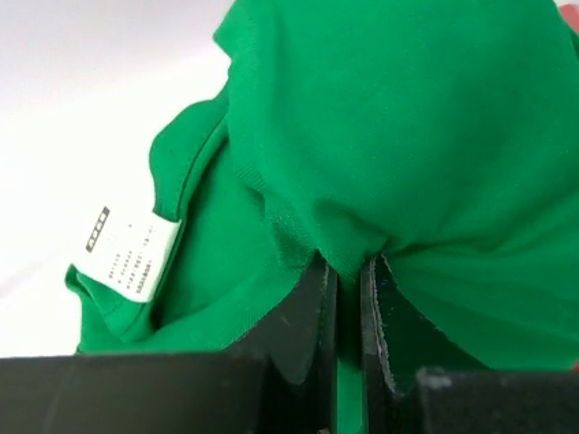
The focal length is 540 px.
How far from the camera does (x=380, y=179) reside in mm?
125

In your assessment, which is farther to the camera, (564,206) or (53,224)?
(53,224)

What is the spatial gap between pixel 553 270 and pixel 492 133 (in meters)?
0.042

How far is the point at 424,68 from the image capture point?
130 millimetres

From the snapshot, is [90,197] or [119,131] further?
[90,197]

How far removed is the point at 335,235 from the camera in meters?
0.124

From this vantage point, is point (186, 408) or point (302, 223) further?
point (302, 223)

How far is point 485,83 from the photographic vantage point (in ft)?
0.431

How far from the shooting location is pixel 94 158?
0.414 meters

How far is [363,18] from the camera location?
13.5 centimetres

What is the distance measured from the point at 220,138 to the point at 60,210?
0.314m

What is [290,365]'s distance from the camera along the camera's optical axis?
0.075m

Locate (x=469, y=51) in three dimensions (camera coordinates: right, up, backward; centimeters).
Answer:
(4.5, 4.2, -13.0)

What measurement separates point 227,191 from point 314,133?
0.177 ft

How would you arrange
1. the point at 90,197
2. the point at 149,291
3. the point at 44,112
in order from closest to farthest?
the point at 149,291 → the point at 44,112 → the point at 90,197

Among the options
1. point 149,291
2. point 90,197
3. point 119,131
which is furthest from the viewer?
point 90,197

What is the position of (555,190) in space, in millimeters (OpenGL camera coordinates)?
(72, 7, -139)

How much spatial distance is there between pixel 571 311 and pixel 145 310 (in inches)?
5.08

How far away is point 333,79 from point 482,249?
0.196 feet

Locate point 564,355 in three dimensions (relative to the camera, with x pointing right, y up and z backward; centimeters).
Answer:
(7.5, -3.8, -14.0)

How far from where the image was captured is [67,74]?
0.338 metres

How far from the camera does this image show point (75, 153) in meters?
0.401

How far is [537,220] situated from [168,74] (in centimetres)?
29.4
